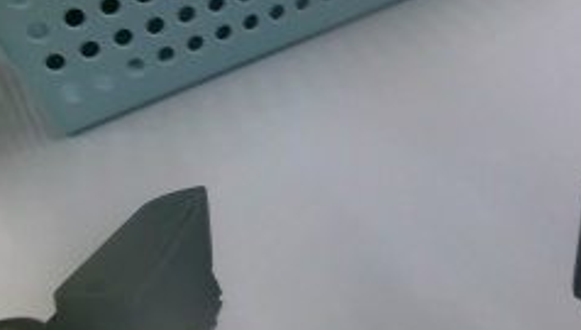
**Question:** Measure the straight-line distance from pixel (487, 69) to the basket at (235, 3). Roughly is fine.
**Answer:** Approximately 126mm

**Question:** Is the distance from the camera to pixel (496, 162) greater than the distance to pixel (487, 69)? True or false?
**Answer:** False

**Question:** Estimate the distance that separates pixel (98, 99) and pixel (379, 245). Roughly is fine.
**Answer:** Approximately 150mm

